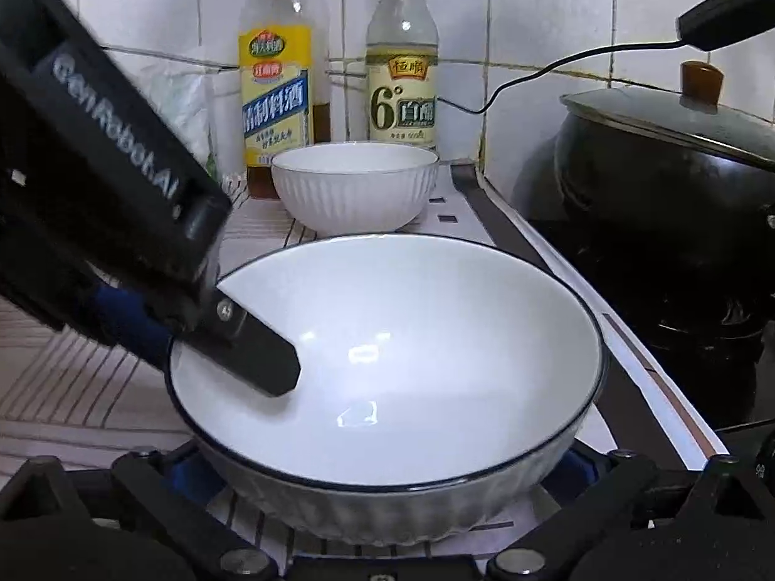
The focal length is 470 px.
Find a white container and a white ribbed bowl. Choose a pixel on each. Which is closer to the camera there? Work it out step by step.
White container: at (451, 366), depth ~ 16.5 cm
White ribbed bowl: at (343, 188), depth ~ 28.1 cm
Comparison: 16.5 < 28.1
Answer: white container
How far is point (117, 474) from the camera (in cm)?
7.7
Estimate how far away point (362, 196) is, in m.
0.284
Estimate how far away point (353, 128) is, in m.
0.471
